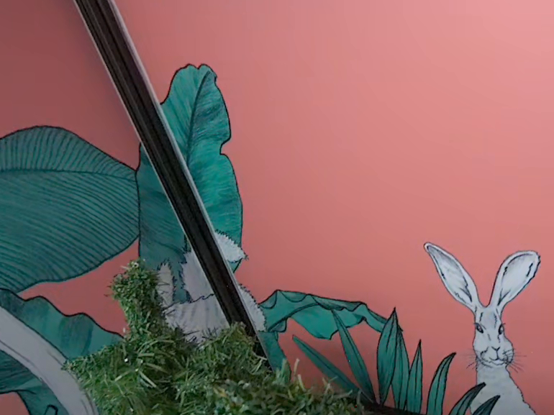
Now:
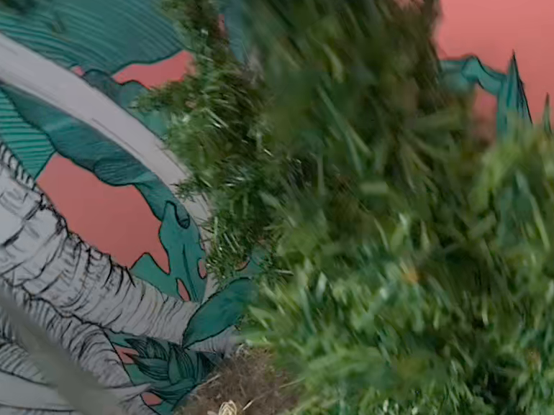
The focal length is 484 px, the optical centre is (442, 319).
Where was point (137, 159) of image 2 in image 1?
[25, 367]
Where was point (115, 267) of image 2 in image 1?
out of view
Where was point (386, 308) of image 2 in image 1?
moved
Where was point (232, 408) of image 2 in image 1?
out of view
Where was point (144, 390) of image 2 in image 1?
out of view
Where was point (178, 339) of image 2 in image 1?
out of view
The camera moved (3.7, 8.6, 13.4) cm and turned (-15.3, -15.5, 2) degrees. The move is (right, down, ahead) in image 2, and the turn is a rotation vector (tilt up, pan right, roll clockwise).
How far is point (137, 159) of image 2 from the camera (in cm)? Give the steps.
In image 1: (25, 367)
Lens distortion: small, but non-square pixels can throw off triangulation
Depth: about 66.4 cm
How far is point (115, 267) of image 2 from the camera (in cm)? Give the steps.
In image 1: out of view, so can't triangulate
Depth: about 67.1 cm
